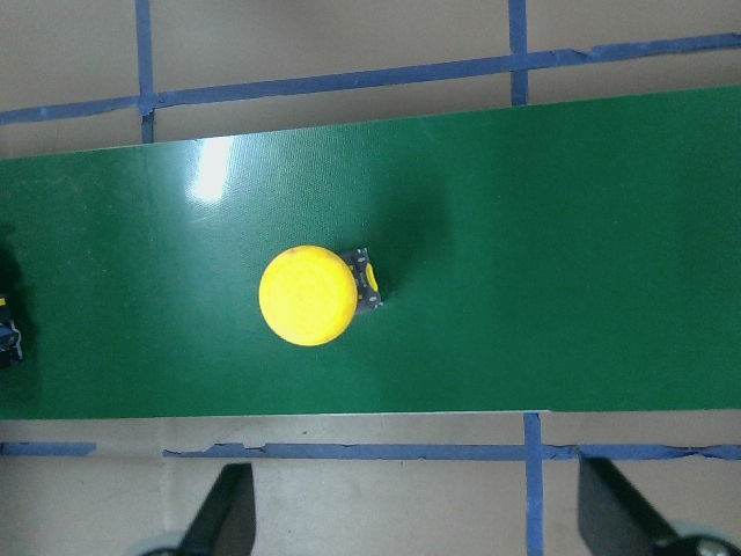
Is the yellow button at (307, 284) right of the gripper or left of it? left
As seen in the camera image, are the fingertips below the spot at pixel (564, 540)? no
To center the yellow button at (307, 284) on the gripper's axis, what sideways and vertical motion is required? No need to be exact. 4 cm left, then 5 cm up
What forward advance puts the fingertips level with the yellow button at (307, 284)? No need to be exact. 6 cm
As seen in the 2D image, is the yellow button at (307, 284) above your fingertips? yes
